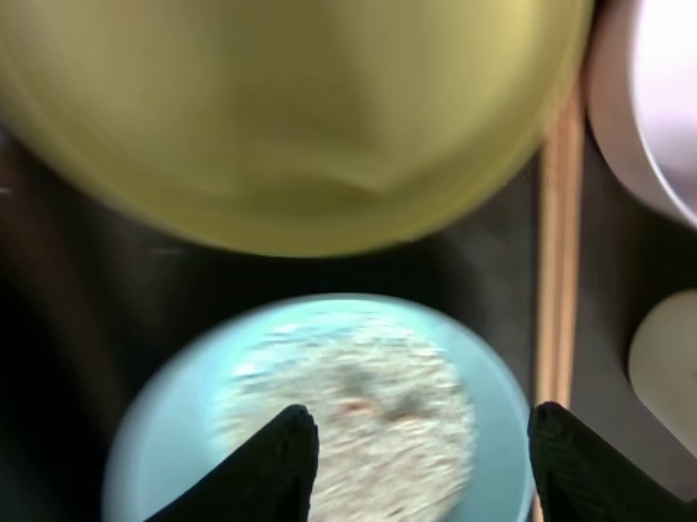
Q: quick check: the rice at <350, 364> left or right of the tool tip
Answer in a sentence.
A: To bring the tool in line with the rice at <350, 364>, nudge it left.
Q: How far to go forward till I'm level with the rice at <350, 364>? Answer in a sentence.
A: Ignoring sideways offset, the rice at <350, 364> is ahead of the fingertips along the tool axis by 2.6 inches.
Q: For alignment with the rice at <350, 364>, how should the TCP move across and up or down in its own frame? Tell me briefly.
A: The gripper should go 0.9 inches left and 1.5 inches down.
